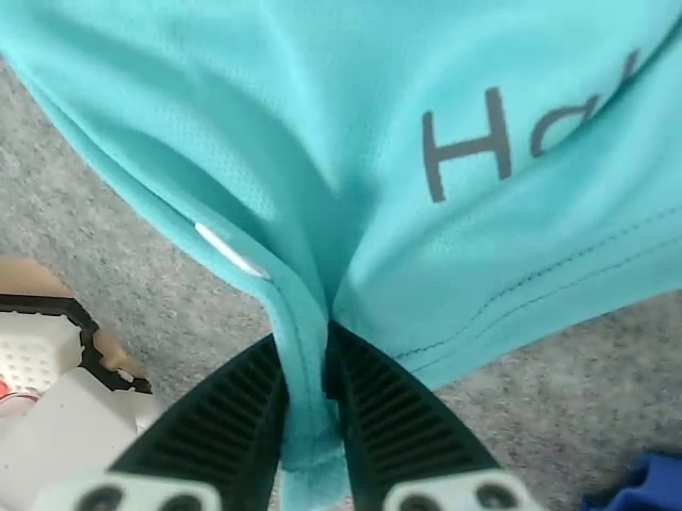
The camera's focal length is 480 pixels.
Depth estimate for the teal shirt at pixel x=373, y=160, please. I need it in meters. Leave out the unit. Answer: 0.121
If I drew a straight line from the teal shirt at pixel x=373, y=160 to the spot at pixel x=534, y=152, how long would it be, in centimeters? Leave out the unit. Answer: 3.8
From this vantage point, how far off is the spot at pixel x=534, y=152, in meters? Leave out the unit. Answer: 0.108
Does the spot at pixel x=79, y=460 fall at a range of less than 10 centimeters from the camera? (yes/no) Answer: No
